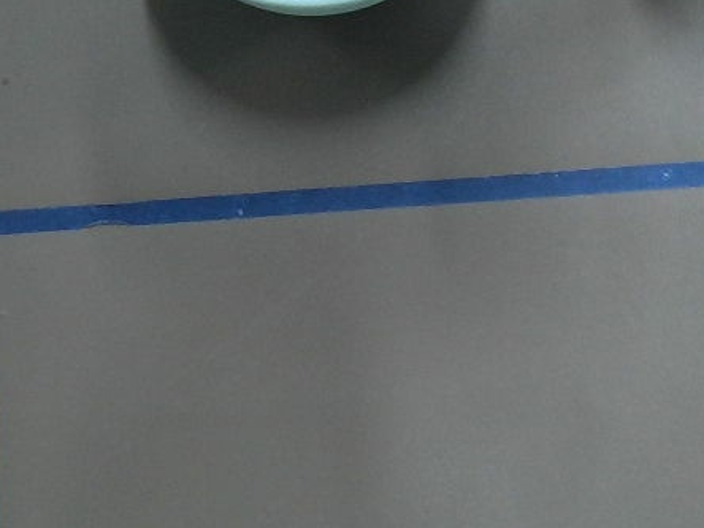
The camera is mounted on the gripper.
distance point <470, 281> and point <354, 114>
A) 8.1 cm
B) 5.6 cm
A
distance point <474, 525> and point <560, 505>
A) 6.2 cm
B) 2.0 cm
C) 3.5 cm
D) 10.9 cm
C
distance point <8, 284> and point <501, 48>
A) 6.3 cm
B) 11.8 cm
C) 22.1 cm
C
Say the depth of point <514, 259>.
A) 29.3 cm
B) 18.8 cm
A
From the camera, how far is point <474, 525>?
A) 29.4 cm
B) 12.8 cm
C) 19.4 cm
A
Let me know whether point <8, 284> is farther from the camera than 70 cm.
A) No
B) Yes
A
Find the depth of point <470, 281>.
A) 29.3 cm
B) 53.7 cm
A
